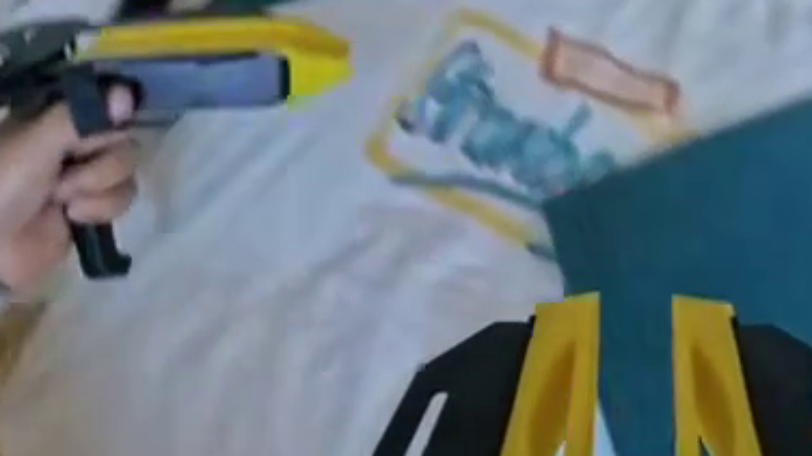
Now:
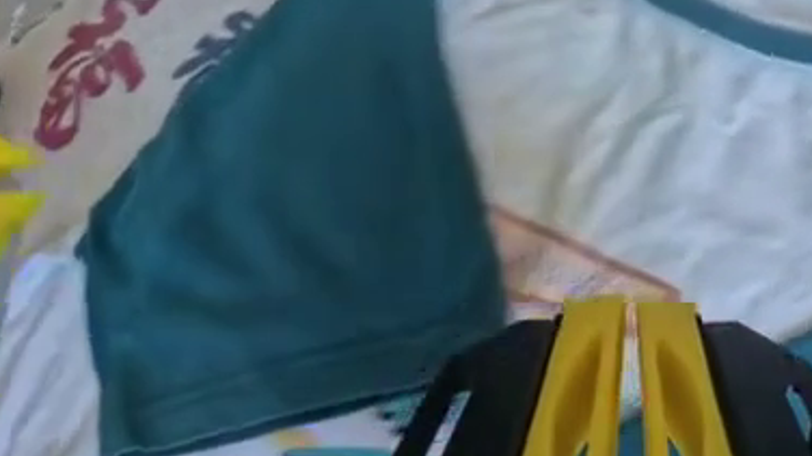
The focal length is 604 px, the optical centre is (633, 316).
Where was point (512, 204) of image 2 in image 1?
[564, 32]
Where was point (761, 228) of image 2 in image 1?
[737, 52]
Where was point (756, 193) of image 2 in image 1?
[737, 33]
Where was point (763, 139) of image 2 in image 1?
[748, 4]
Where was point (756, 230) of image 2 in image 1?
[734, 53]
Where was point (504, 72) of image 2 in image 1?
out of view
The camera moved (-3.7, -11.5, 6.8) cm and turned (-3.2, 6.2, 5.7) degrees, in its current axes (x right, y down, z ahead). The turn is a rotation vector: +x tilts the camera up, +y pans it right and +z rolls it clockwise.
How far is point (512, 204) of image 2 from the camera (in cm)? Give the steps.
Match in image 1: (564, 32)
Lens distortion: too large to triangulate
Estimated depth ≈ 21.2 cm
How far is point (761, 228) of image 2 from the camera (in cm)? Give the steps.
Match in image 1: (737, 52)
Lens distortion: too large to triangulate
Estimated depth ≈ 20.5 cm
